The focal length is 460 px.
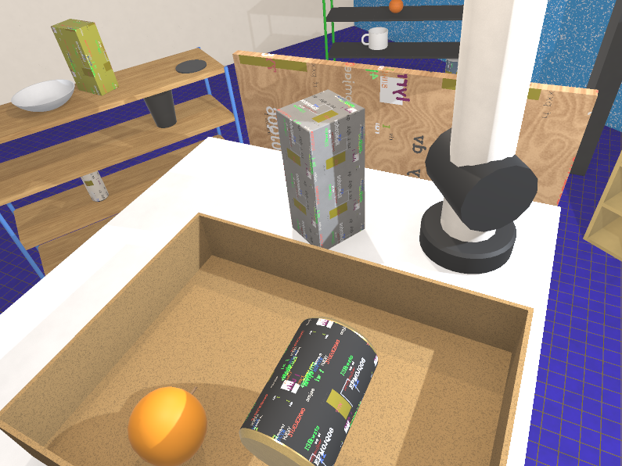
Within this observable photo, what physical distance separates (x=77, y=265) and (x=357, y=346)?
46.0cm

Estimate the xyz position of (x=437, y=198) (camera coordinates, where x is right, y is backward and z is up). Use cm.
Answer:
(19.0, -68.4, 5.1)

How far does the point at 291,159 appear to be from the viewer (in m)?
0.56

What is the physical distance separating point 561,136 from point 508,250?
28.8cm

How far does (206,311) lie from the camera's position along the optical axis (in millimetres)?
556

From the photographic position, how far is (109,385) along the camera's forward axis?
491mm

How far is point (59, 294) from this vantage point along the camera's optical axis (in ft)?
1.97

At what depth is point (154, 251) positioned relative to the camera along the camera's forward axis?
2.128 feet

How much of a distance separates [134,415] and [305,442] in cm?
17.2

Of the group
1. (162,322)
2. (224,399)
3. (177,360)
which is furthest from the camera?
(162,322)

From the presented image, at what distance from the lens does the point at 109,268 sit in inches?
24.81

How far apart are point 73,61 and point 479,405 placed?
1.31 m

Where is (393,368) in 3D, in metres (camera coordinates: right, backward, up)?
(0.087, -0.479, -0.143)

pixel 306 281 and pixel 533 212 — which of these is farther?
pixel 533 212

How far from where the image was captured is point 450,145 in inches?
20.50

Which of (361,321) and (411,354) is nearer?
(411,354)

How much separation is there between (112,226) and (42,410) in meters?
0.32

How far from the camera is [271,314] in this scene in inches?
21.45

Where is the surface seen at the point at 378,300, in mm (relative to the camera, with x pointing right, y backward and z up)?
(78, -528, -78)

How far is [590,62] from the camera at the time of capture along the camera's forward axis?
7.825 feet

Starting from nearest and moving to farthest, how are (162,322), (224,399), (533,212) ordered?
(224,399), (162,322), (533,212)

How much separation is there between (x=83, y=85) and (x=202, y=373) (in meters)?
1.12
